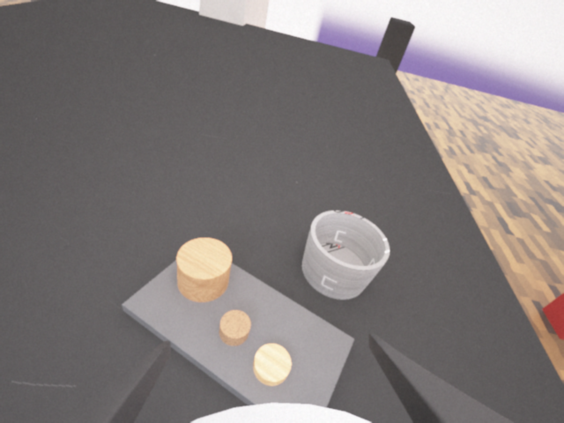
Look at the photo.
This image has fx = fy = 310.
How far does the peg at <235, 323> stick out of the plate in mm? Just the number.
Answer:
12
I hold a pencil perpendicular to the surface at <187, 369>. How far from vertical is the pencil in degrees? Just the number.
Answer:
0
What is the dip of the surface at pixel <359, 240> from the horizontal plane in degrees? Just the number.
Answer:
86
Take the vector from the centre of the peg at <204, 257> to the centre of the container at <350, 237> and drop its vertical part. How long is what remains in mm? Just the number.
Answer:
131
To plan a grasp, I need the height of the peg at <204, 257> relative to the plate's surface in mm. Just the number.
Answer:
31
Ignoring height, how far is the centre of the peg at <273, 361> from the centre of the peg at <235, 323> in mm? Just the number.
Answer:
38
